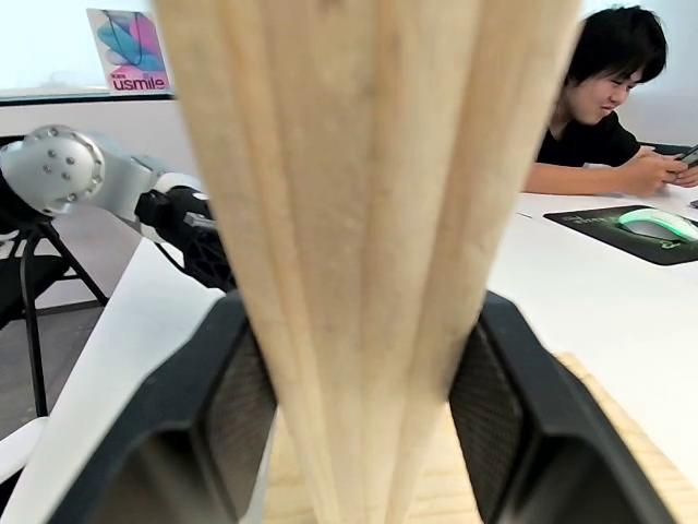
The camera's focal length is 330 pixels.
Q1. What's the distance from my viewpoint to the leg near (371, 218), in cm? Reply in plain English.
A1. The leg near (371, 218) is at a depth of 5.3 cm.

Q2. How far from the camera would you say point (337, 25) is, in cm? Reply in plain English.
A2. The distance between the lens and point (337, 25) is 4.0 cm.

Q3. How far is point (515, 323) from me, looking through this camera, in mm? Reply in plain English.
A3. The distance between the lens and point (515, 323) is 65 mm.

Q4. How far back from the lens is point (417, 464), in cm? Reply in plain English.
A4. Looking through the camera, point (417, 464) is about 9.5 cm away.

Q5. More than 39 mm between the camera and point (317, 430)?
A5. Yes

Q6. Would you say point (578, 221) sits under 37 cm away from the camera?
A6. No

